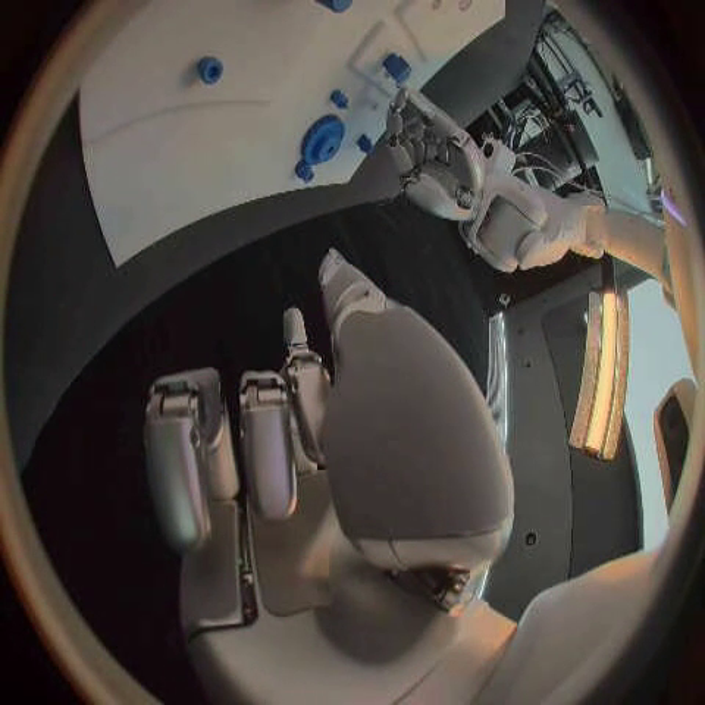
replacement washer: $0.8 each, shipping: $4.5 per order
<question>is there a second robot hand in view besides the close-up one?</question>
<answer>yes, there is</answer>
<question>What is the Euclidean distance between the surface at (x=181, y=241) and the surface at (x=291, y=169)?</question>
<answer>0.156 meters</answer>
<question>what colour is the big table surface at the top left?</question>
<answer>white or off-white</answer>
<question>how far is the surface at (x=504, y=291) from the gear located at (x=320, y=143) in real life</question>
<answer>2.769 meters</answer>
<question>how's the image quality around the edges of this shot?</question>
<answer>the edges are dark and distorted, like a round fisheye view.</answer>
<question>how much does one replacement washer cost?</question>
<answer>one replacement washer costs $0.8.</answer>
<question>Camera distance of the surface at (x=250, y=231)?</question>
<answer>0.268 meters</answer>
